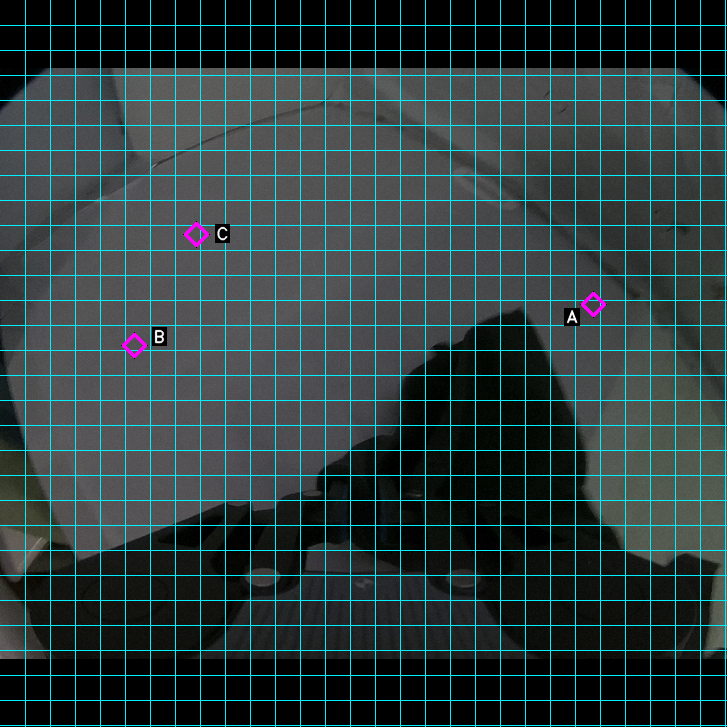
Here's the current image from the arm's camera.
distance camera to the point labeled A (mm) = 328
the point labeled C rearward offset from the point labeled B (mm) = 56
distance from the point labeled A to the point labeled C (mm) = 439
